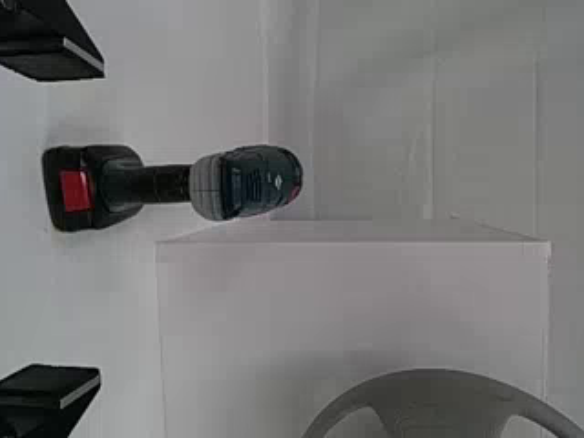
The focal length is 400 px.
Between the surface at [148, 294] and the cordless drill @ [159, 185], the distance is 7.2in.
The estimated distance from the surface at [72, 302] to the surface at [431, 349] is 13.1in.
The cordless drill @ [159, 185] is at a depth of 11.2in.
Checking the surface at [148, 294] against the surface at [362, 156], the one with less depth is the surface at [148, 294].
